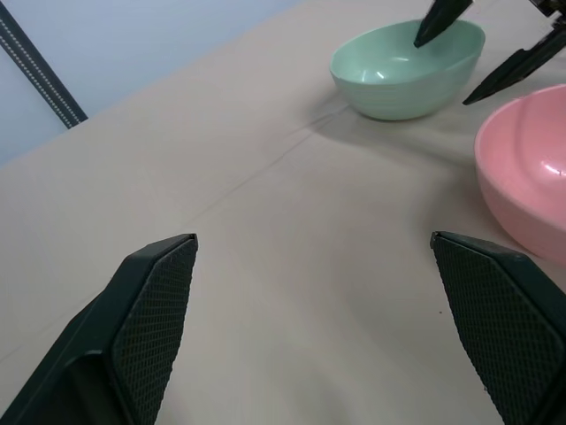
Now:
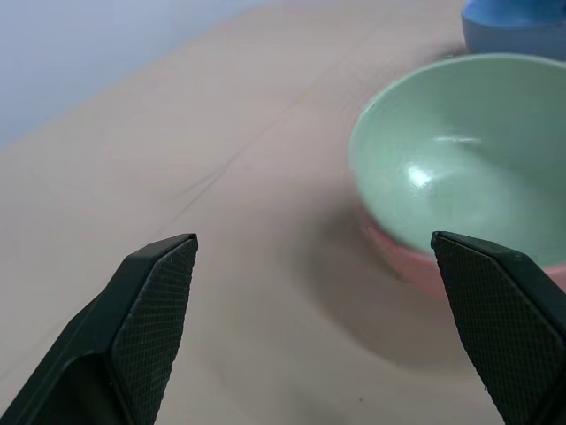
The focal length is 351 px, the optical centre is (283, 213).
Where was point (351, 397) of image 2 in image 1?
hidden
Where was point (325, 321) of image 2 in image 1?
hidden
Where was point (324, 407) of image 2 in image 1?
[452, 353]
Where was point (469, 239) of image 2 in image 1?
on the gripper
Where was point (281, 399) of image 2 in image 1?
[406, 335]
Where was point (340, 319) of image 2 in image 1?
hidden
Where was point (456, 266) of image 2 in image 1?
on the gripper
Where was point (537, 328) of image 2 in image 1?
on the gripper
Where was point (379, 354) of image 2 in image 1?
hidden
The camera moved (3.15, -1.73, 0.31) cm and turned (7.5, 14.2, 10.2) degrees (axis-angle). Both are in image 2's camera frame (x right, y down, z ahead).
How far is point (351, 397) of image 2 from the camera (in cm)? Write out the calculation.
In image 1: hidden, so can't triangulate
Estimated depth: about 16.8 cm
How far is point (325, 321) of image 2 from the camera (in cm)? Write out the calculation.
In image 1: hidden, so can't triangulate
Estimated depth: about 20.3 cm
